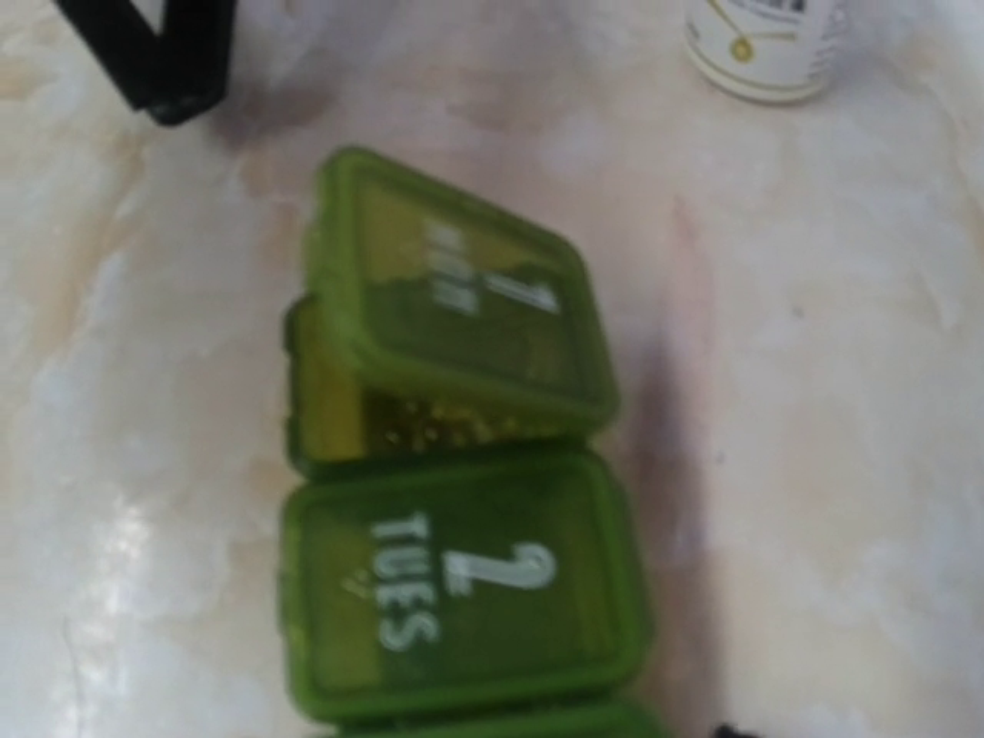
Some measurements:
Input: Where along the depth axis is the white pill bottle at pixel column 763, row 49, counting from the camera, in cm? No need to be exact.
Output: 14
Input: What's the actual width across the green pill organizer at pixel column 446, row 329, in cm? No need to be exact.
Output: 4
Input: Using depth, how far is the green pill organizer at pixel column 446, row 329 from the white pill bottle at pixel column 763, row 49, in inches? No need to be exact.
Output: 4
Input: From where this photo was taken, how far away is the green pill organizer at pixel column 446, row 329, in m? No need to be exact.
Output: 0.08
